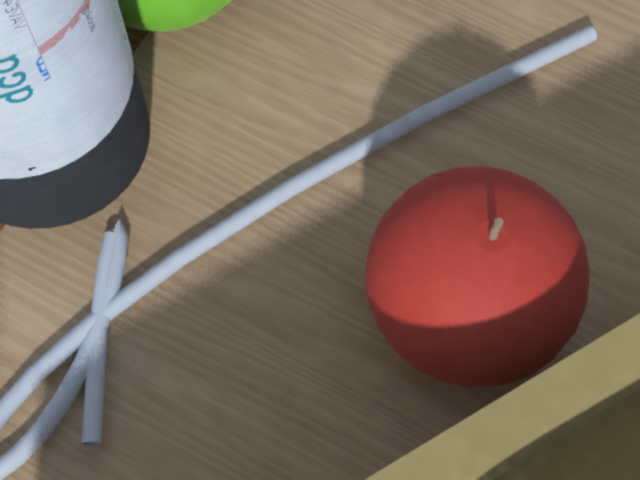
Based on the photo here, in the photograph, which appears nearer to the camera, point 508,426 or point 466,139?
point 508,426

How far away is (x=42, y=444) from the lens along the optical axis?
13.01 inches

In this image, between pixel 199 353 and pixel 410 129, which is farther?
pixel 410 129

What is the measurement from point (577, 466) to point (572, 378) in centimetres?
7.5

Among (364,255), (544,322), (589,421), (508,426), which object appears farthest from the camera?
(364,255)

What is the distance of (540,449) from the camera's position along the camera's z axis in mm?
325

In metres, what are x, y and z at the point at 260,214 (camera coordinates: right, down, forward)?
(-0.021, -0.009, 0.359)

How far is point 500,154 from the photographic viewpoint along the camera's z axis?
0.374 m

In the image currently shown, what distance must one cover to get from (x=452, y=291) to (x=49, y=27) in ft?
0.432

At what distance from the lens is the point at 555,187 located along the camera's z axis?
369mm

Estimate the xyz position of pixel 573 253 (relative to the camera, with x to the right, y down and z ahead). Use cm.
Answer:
(7.5, 0.4, 29.9)

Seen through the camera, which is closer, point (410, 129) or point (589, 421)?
point (589, 421)

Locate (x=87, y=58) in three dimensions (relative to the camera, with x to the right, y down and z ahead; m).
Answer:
(-0.067, -0.052, 0.293)

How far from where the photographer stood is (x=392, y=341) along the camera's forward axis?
31.1 cm

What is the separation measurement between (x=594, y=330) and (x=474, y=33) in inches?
4.93

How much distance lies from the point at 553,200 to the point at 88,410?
0.162m

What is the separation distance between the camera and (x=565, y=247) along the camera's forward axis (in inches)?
11.67

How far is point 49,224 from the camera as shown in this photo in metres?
0.357

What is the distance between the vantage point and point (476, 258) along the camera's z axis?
0.289m

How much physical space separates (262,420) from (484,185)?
107 millimetres

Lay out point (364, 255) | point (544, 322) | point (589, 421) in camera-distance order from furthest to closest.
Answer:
point (364, 255) → point (589, 421) → point (544, 322)

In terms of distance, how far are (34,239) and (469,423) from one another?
0.177 metres

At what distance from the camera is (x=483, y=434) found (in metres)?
0.258
